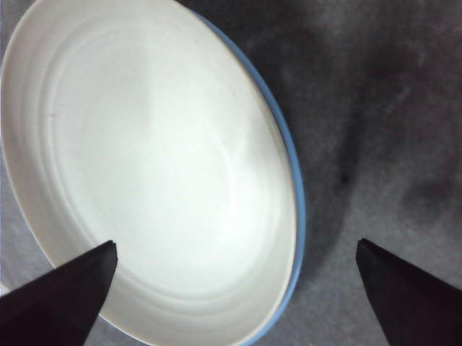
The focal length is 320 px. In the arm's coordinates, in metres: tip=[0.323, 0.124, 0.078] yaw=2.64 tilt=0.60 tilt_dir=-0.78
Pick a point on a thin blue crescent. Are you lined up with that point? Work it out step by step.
Thin blue crescent: pixel (300, 205)
Going straight down, the gripper lands at: (287, 217)
Gap right in the picture ~ 0.008 m
Gap up in the picture ~ 0.008 m
Picture right, in the arm's axes = (cos(yaw), sin(yaw)) = (cos(2.64), sin(2.64)) = (-0.877, 0.481)
Picture up, in the arm's axes = (-sin(yaw), cos(yaw)) = (-0.481, -0.877)
Move = gap right * picture right + gap up * picture up = 0.008 * (-0.877, 0.481) + 0.008 * (-0.481, -0.877) = (-0.011, -0.003) m
Target = tip + move = (0.323, 0.124) + (-0.011, -0.003) = (0.312, 0.121) m
Length of the move = sqrt((-0.011)**2 + (-0.003)**2) = 0.011 m
Lined up (within 0.02 m)? 0.011 < 0.02, so yes
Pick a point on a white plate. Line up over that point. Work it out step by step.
White plate: pixel (152, 166)
Going straight down, the gripper lands at: (287, 217)
Gap right in the picture ~ -0.091 m
Gap up in the picture ~ 0.015 m
Picture right, in the arm's axes = (cos(yaw), sin(yaw)) = (cos(2.64), sin(2.64)) = (-0.877, 0.481)
Picture up, in the arm's axes = (-sin(yaw), cos(yaw)) = (-0.481, -0.877)
Move = gap right * picture right + gap up * picture up = -0.091 * (-0.877, 0.481) + 0.015 * (-0.481, -0.877) = (0.073, -0.057) m
Target = tip + move = (0.323, 0.124) + (0.073, -0.057) = (0.396, 0.067) m
Length of the move = sqrt(0.073**2 + (-0.057)**2) = 0.093 m
Lined up before moving (within 0.02 m)? 0.093 >= 0.02, so no
